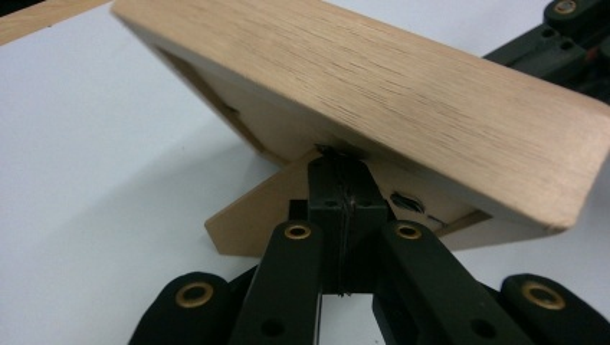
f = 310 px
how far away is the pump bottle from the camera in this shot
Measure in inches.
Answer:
not in view
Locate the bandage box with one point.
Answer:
no bandage box visible
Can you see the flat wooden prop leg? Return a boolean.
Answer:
true
